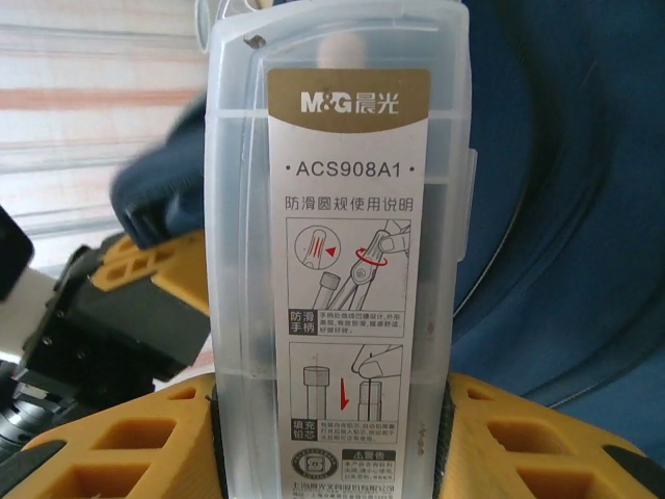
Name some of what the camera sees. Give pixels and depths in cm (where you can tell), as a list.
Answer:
- white paper label (347, 282): 7.3 cm
- clear plastic case (338, 186)
- gold-tan band (347, 101)

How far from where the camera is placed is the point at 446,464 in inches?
3.11

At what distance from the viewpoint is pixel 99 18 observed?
0.726 meters

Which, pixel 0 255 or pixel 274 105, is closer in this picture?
pixel 274 105

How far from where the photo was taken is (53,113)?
698 millimetres

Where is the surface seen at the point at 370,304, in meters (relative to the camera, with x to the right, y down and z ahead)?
(0.006, 0.010, 0.073)

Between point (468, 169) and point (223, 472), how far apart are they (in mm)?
78

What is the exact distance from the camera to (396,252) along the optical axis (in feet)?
0.234

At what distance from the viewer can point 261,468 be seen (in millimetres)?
82

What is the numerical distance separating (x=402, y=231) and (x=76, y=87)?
33.21 inches

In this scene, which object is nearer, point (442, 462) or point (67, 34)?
point (442, 462)

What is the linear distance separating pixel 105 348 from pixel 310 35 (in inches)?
6.32

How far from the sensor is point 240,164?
0.238 feet

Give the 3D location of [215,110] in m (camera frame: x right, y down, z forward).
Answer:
(-0.021, -0.025, 0.073)

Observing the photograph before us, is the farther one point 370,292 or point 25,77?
point 25,77

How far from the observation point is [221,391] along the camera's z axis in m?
0.081

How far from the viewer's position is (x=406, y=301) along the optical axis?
0.073 m

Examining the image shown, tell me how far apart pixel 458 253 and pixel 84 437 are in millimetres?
71
